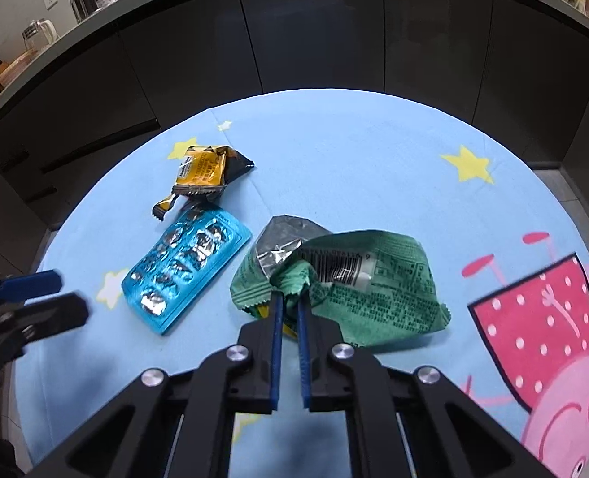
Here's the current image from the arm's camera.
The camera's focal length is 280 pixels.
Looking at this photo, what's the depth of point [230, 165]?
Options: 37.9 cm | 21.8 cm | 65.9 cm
21.8 cm
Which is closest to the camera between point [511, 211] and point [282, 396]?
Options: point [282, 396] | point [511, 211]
point [282, 396]
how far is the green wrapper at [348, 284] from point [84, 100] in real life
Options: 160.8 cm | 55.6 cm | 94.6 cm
94.6 cm
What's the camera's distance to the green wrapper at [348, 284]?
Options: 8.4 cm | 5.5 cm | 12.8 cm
12.8 cm
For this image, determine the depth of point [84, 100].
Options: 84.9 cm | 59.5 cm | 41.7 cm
59.5 cm
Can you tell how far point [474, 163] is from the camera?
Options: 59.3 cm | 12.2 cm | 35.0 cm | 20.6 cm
20.6 cm
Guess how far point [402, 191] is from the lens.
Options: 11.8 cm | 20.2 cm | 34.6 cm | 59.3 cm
20.2 cm
